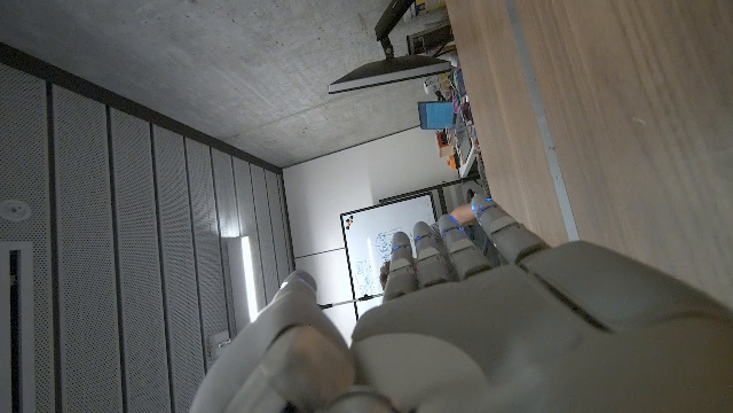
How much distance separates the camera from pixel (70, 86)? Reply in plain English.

Pixel (70, 86) sits 1.108 m from the camera.

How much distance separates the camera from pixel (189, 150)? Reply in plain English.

Pixel (189, 150) sits 1.628 m from the camera.

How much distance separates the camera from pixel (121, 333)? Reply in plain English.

Pixel (121, 333) sits 1.130 m from the camera.

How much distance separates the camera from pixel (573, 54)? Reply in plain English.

Pixel (573, 54) sits 0.186 m from the camera.

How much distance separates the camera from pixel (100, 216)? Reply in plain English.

Pixel (100, 216) sits 1.130 m from the camera.

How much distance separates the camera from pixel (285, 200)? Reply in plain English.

Pixel (285, 200) sits 2.581 m from the camera.

